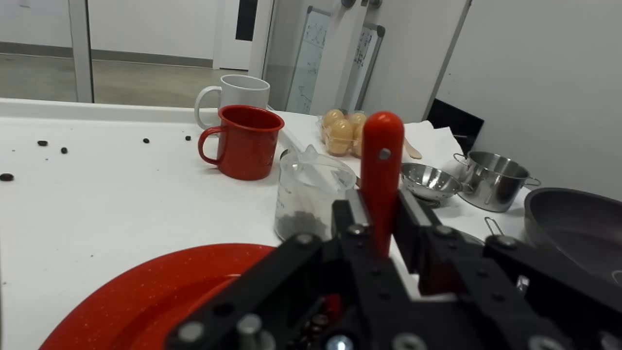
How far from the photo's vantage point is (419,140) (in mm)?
683

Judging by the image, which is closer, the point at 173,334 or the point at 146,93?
the point at 173,334

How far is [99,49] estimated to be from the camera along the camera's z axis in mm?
2824

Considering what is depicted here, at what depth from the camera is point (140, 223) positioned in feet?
1.212

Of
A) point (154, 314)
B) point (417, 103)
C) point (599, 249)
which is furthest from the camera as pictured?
point (417, 103)

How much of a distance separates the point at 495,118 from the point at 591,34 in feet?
0.903

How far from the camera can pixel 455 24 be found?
1.083m

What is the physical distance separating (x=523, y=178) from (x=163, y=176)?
0.523 m

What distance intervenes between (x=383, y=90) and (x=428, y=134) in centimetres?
73.0

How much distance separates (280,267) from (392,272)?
0.107ft

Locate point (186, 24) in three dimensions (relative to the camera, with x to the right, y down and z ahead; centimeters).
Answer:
(-104.4, -127.0, 300.6)

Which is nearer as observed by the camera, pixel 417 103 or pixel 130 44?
pixel 417 103

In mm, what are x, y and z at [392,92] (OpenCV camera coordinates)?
(306, -308, 1334)

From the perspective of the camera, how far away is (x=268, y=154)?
479mm

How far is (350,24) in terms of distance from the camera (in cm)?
136.5

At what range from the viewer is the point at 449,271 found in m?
0.103

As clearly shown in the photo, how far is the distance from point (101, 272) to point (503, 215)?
530mm

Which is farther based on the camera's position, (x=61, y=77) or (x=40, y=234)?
(x=61, y=77)

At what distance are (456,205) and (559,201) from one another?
0.151 meters

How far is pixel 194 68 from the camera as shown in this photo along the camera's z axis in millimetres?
3223

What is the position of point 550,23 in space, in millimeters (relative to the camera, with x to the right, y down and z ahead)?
(574, -362, 855)

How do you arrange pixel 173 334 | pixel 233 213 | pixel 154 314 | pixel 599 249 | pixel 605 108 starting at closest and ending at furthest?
pixel 173 334 → pixel 154 314 → pixel 233 213 → pixel 599 249 → pixel 605 108

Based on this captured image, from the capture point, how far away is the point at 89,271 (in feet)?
1.000
